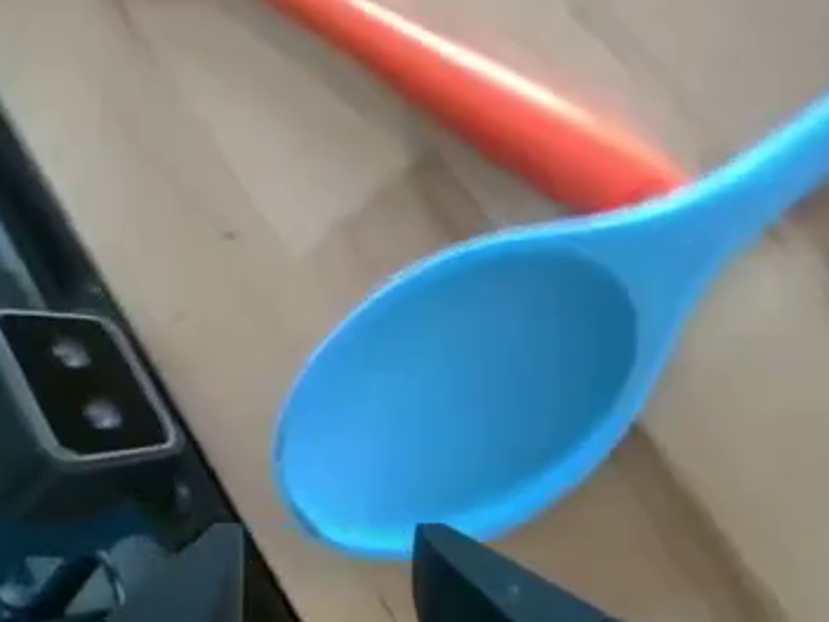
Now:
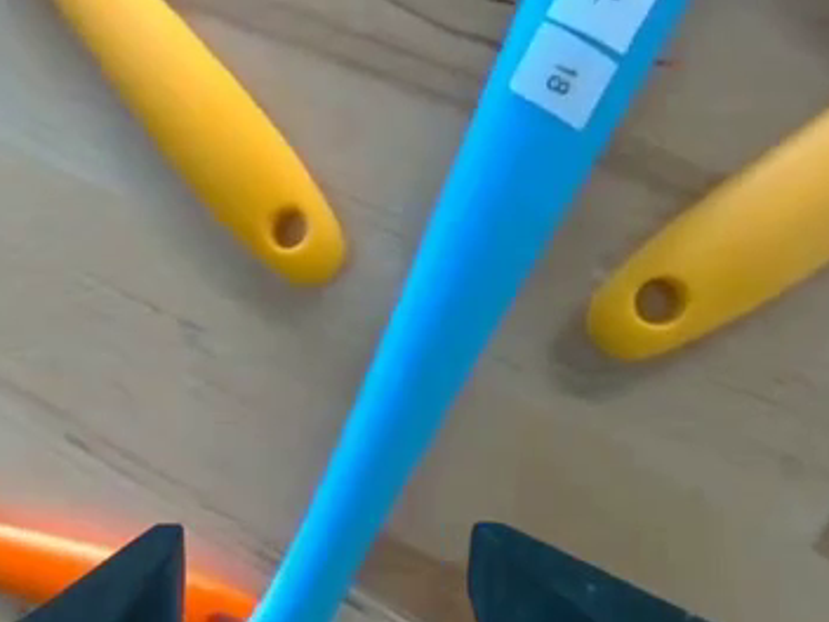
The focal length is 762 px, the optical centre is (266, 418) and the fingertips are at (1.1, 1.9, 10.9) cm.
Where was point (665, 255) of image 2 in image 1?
out of view
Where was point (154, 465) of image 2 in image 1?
[647, 51]
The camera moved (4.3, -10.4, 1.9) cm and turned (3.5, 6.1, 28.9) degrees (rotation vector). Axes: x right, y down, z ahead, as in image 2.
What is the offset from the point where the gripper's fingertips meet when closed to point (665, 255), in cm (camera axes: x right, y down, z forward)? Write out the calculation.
In image 1: out of view, so can't triangulate
Estimated depth ≈ 11.2 cm
Right of the camera = (x - centre x) · depth / focal length = (665 - 266) · 11.2 / 762 = 5.9 cm
Down from the camera = (y - centre y) · depth / focal length = (255 - 418) · 11.2 / 762 = -2.4 cm
From the fingertips = (right, down, depth) - fingertips = (5.9, -2.4, 11.2) - (1.1, 1.9, 10.9) = (4.8, -4.3, 0.3) cm
Between the fingers? no
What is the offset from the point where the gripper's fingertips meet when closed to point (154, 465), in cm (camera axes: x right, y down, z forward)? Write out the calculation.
In image 1: (647, 51)
Lens distortion: small
Without the rotation = (647, 51) rotated by (-3.5, -6.1, -28.9) degrees = (348, 7)
Shift in y = 7 - 465 = -458 px
Pixels from centre = 7 - 418 = -411 px
Depth = (focal length · move down - pixels from centre · move ahead) / shift = (762 · (-10.4) - (-411) · 1.9) / (-458) = (-7924.8 - (-780.9)) / (-458) = -7143.9 / (-458) = 15.6 cm
Right of the camera = (x - centre x) · depth / focal length = (154 - 266) · 15.6 / 762 = -2.3 cm
Down from the camera = (y - centre y) · depth / focal length = (465 - 418) · 15.6 / 762 = 1.0 cm
From the fingertips = (right, down, depth) - fingertips = (-2.3, 1.0, 15.6) - (1.1, 1.9, 10.9) = (-3.4, -0.9, 4.7) cm
Between the fingers? no
